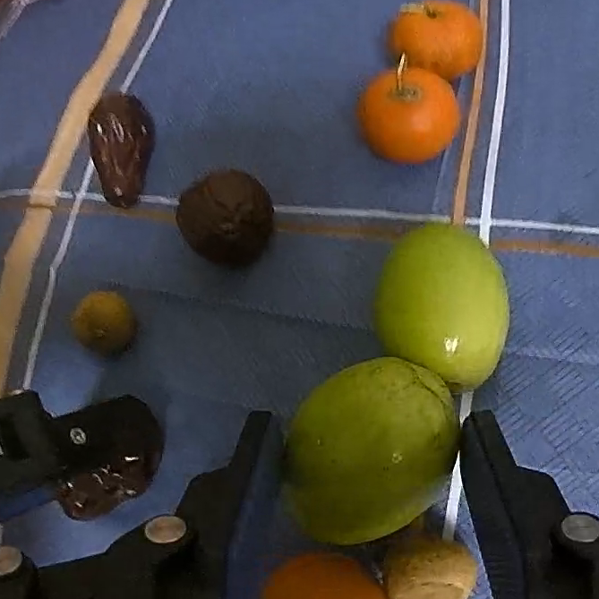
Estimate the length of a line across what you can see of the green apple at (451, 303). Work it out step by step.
Actual size ≈ 3.9 cm
Opposite edges: (382, 269), (507, 331)
Apparent size = √((507 - 382)² + (331 - 269)²) = 140 px
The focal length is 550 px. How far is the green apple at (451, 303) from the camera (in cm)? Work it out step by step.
Depth = focal length · actual size / apparent size = 550 · 3.9 / 140 = 15.3 cm
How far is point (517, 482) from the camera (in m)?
0.09
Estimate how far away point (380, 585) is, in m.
0.14
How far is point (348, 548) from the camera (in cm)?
15.7
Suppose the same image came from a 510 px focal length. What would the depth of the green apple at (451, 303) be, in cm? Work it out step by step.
Depth = focal length · actual size / apparent size = 510 · 3.9 / 140 = 14.2 cm
